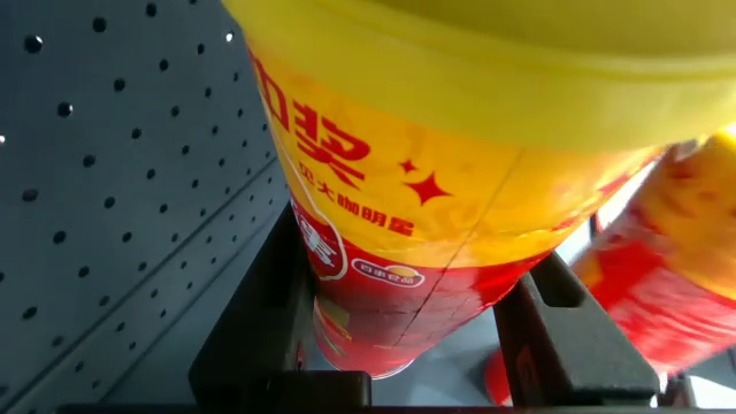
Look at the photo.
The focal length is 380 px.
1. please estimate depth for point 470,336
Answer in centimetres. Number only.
27
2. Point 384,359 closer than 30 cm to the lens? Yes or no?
Yes.
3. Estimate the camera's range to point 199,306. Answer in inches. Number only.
10
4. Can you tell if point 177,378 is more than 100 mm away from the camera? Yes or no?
Yes.
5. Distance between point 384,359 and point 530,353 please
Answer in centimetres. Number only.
5
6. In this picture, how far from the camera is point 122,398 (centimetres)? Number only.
21
